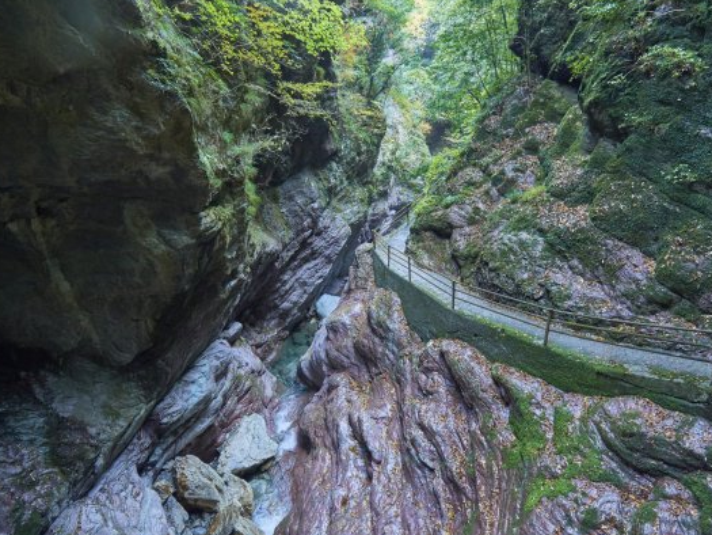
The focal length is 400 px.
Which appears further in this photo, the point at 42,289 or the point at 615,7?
the point at 615,7

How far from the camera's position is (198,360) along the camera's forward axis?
12.0m

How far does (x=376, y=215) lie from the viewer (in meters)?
27.1

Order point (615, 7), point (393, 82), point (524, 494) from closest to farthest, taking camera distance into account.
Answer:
point (524, 494) < point (615, 7) < point (393, 82)

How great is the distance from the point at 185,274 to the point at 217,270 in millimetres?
1477

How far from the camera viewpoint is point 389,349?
12.1 meters

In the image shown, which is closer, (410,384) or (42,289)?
(42,289)

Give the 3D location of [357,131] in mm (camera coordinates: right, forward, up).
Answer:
(8, 21551, 7428)

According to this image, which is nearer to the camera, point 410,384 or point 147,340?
point 147,340

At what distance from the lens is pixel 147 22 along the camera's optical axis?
5.13 metres

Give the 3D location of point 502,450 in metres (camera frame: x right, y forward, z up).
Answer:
(2.77, 7.93, -3.49)

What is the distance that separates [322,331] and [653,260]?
10.5 meters

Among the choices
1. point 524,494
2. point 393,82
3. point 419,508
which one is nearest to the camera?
point 524,494

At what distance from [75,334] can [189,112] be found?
5720mm

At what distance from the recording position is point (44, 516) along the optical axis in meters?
7.10

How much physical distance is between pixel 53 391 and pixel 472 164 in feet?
47.7

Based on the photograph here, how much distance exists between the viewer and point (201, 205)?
7.59m

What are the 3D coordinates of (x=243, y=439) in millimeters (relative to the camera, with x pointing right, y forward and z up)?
(-3649, 12669, -5498)

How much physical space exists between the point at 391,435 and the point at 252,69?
35.1 feet

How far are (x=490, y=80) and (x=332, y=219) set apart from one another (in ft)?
32.1

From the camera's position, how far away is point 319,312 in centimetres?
2080

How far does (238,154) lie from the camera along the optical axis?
9327mm

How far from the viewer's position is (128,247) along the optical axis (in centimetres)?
769
